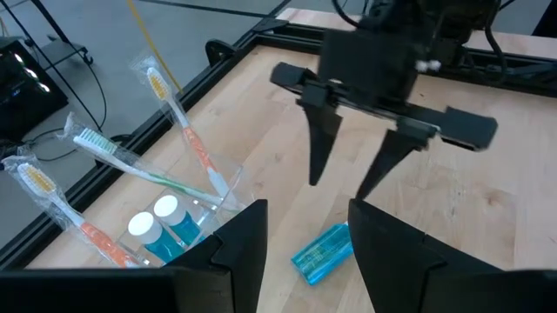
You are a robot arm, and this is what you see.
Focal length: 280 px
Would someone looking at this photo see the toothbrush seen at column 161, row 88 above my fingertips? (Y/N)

Y.

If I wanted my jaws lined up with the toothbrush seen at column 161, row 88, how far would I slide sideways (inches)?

left: 4.8

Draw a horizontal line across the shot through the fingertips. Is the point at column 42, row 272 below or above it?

Below.

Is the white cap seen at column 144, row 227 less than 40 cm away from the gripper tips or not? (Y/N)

Y.

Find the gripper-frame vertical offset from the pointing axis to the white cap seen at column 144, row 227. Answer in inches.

down: 3.2

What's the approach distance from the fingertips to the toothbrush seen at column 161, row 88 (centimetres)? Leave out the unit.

17.3

